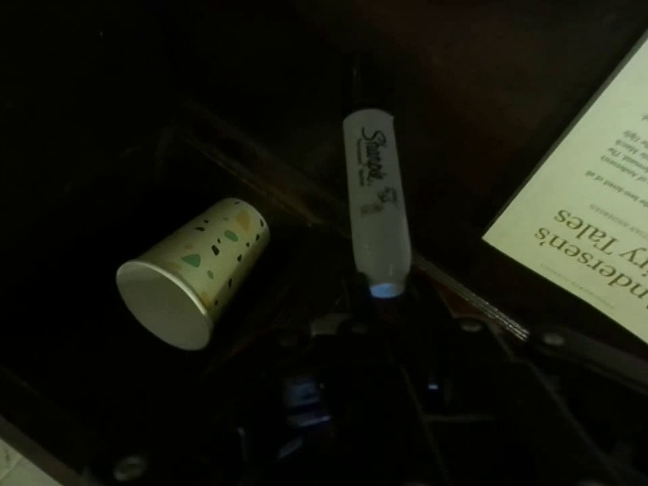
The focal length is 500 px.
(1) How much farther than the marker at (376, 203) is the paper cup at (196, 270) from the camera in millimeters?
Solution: Around 175 millimetres, I think.
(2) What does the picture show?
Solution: In a dim scene, a Sharpie marker is at the tips of a dark gripper, with a speckled paper cup on its side to the left and a pale book of fairy tales to the right.
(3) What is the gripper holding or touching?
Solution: It appears to be holding a Sharpie marker by one end.
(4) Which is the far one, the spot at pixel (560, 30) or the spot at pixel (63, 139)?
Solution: The spot at pixel (63, 139) sits farther back.
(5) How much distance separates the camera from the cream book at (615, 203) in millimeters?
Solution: That's 277 millimetres.
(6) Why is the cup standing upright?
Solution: It isn't upright; the cup is lying on its side.
